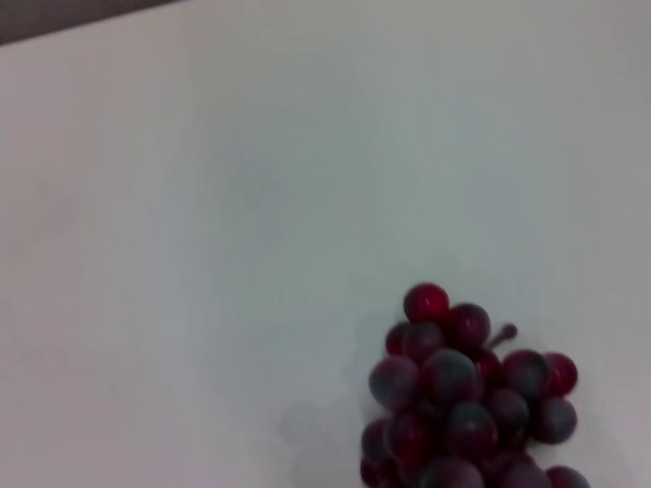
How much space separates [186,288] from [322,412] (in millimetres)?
86

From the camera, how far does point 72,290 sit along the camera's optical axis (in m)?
0.29

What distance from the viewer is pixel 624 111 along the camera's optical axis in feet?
1.00

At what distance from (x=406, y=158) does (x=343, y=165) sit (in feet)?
0.10

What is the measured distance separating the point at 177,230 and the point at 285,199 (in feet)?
0.18

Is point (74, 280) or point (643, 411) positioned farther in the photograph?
point (74, 280)

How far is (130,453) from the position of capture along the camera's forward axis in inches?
10.44

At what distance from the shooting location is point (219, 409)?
268 millimetres

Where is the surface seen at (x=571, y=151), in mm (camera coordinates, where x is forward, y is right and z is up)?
(299, 121, 45)

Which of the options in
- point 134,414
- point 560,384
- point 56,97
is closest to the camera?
point 560,384

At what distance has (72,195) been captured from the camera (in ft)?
1.02

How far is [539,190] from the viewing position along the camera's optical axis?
29.2cm

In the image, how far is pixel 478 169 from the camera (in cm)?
29.9

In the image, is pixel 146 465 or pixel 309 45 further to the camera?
pixel 309 45

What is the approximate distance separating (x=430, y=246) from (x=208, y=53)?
16.0 centimetres

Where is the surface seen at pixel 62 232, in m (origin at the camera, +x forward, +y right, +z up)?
(0.305, -0.125, 0.007)

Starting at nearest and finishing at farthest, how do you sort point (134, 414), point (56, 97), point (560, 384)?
1. point (560, 384)
2. point (134, 414)
3. point (56, 97)

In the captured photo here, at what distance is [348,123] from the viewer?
31.3 cm

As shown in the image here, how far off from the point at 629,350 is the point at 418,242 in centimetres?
9.9

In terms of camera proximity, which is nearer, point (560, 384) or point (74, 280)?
point (560, 384)

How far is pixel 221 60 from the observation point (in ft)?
1.09

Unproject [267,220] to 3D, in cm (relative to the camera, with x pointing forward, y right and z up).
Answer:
(29.8, -2.5, 1.3)

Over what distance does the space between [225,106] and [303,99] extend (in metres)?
0.04
